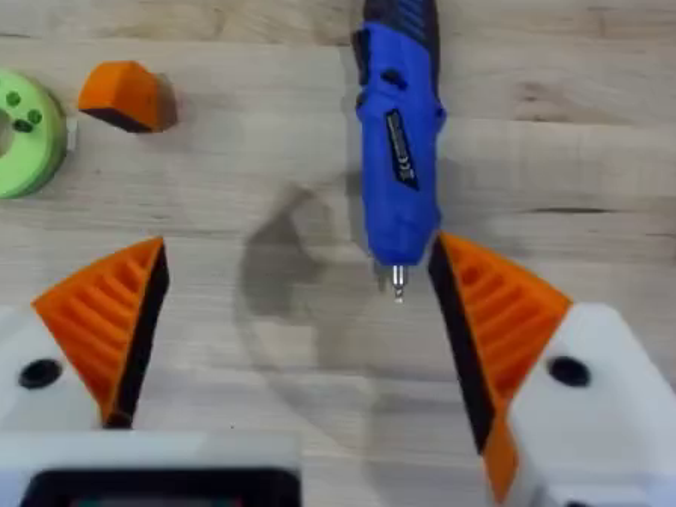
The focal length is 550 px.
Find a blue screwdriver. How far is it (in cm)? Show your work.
Location: (396, 41)
Edge pixels: (362, 133), (441, 128)
Apparent span = √((441 - 362)² + (133 - 128)²) = 79 px
Actual span ≈ 4.9 cm
Distance from the camera = focal length × actual span / apparent span = 550 × 4.9 / 79 = 34.1 cm
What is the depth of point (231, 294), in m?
0.386
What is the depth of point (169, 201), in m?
0.387
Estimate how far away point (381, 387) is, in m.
0.381
